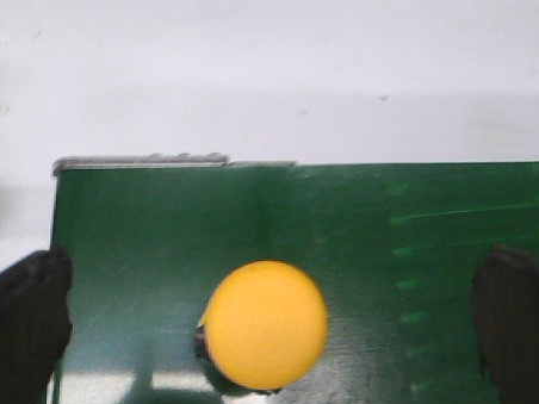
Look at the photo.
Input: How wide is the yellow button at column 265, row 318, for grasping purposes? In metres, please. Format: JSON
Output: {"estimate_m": 0.044}
